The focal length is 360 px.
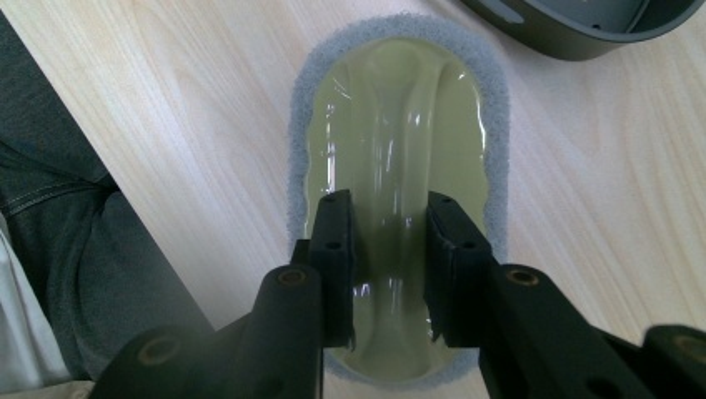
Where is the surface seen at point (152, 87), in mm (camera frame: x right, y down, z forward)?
(-110, -62, 199)

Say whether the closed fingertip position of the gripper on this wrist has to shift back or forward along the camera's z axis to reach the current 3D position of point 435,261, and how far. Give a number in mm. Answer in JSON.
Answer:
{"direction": "back", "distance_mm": 28}

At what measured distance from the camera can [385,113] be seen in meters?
0.090

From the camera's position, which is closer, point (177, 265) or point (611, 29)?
point (611, 29)

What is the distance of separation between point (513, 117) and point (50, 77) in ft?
0.835

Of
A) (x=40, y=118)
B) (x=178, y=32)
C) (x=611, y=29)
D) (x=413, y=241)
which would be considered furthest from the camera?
(x=40, y=118)

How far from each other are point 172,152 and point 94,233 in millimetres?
181

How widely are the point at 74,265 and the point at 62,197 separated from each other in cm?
6.2

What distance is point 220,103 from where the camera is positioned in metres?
0.197

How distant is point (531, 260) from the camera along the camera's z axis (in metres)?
0.197

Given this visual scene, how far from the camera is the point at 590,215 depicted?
18.9 cm

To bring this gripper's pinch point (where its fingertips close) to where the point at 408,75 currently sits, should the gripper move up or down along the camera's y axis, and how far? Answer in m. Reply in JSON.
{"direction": "up", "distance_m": 0.037}

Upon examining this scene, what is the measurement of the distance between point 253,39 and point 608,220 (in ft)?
0.684

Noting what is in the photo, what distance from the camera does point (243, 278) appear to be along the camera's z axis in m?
0.216

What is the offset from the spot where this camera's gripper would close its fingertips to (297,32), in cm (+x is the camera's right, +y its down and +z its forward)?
(-3.7, -9.2, 7.3)

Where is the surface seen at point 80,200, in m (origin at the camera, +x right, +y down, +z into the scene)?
(-0.247, 0.001, 0.326)

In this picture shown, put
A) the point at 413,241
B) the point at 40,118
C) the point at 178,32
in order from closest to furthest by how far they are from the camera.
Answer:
the point at 413,241 < the point at 178,32 < the point at 40,118

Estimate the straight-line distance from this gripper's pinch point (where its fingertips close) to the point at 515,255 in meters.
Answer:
0.119

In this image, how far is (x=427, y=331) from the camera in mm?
94

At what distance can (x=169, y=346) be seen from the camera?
58 millimetres

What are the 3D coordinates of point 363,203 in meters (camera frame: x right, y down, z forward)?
(0.003, 0.001, 0.093)

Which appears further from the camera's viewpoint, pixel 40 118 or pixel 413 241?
pixel 40 118

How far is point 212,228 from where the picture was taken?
0.694 ft

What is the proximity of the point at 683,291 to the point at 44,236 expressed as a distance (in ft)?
1.496

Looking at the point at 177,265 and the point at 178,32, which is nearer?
the point at 178,32

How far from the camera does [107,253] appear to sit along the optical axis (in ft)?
1.007

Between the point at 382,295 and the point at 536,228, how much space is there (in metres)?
0.135
